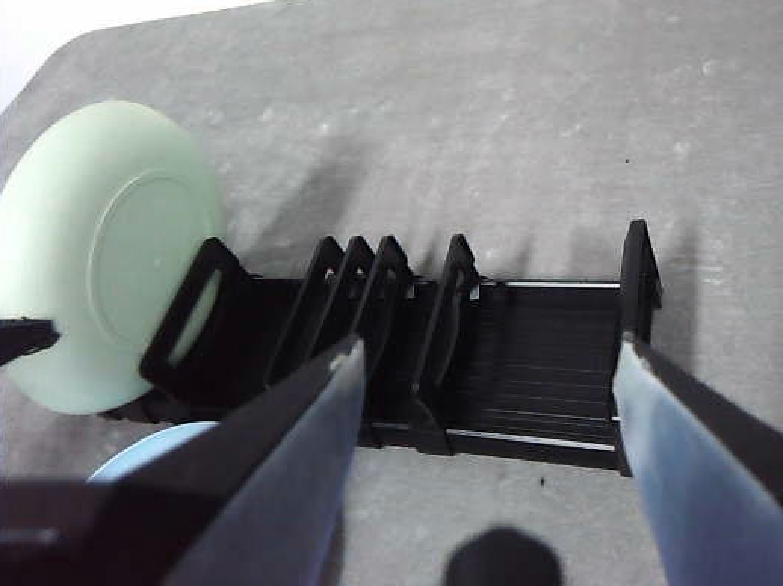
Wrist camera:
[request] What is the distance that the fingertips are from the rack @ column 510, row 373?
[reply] The rack @ column 510, row 373 is 29.6 centimeters away.
